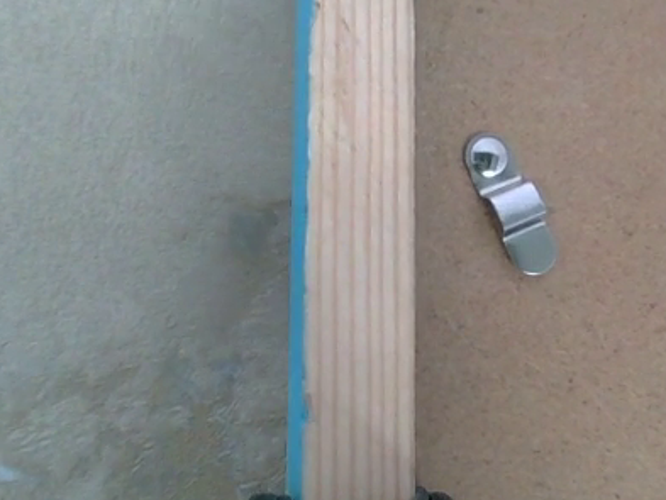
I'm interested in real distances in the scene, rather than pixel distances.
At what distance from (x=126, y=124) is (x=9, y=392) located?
0.055 meters

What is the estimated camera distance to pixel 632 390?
135 millimetres

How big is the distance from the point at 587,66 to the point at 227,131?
0.250 ft

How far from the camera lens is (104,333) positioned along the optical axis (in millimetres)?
125

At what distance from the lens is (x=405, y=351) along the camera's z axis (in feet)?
0.307

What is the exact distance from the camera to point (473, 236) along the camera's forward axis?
0.135 meters

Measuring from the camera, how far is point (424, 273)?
13.3cm

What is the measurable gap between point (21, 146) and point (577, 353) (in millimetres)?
117

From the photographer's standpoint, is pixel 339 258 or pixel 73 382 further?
pixel 73 382

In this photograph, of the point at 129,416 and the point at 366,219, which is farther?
the point at 129,416

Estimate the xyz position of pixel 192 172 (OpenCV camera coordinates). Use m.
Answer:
(-0.027, -0.015, 0.130)

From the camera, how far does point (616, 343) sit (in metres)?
0.136

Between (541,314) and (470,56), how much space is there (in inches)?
2.17

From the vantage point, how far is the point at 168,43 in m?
0.132

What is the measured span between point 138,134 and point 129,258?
0.078 ft

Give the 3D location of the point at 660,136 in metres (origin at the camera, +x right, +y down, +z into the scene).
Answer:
(0.070, -0.024, 0.141)

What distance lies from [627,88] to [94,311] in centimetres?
11.8

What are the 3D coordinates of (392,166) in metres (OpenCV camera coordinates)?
(0.009, -0.012, 0.101)

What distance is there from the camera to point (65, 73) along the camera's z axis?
0.129 m

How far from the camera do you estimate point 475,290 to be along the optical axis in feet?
0.440

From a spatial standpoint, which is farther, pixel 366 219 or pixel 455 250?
pixel 455 250
